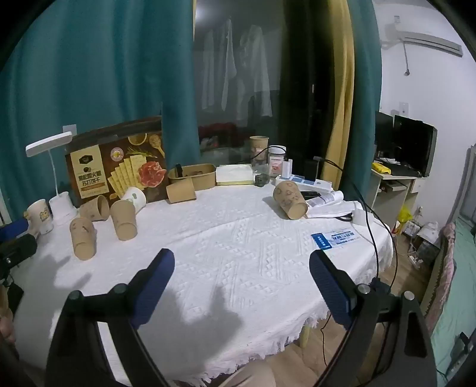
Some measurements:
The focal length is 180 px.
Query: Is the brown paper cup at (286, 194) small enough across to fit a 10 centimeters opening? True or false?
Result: True.
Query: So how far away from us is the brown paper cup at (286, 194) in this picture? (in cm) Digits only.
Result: 43.8
